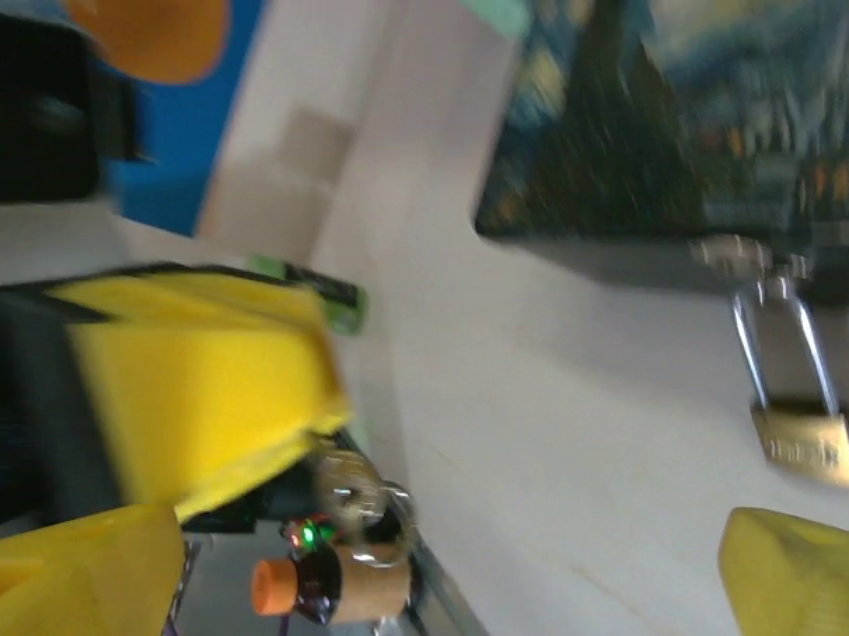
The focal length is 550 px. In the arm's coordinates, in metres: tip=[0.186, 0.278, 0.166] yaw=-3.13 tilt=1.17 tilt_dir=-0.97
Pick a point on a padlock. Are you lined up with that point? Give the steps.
Padlock: pixel (800, 437)
Going straight down, the gripper lands at: (828, 551)
Error right in the image ≈ 0.008 m (as if seen from straight overhead; perspective puts the point's pixel left of the landing spot)
Error up in the image ≈ 0.033 m
Image right, in the arm's axes = (cos(yaw), sin(yaw)) = (cos(-3.13), sin(-3.13)) = (-1.000, -0.012)
Image up, in the arm's axes = (-sin(yaw), cos(yaw)) = (0.012, -1.000)
Move = error right · image right + error up · image up = 0.008 · (-1.000, -0.012) + 0.033 · (0.012, -1.000) = (-0.008, -0.033) m
New position = tip + move = (0.186, 0.278) + (-0.008, -0.033) = (0.178, 0.245) m
Length of the move = √((-0.008)² + (-0.033)²) = 0.034 m
Lined up (within 0.02 m)? 0.034 ≥ 0.02, so no
